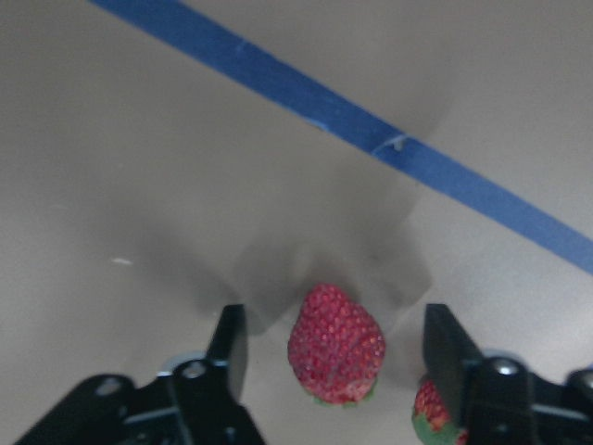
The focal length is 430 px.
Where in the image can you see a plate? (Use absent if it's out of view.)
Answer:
absent
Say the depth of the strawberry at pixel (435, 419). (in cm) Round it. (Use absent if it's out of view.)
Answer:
16 centimetres.
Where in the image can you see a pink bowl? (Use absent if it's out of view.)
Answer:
absent
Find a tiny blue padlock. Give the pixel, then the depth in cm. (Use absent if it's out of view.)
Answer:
absent
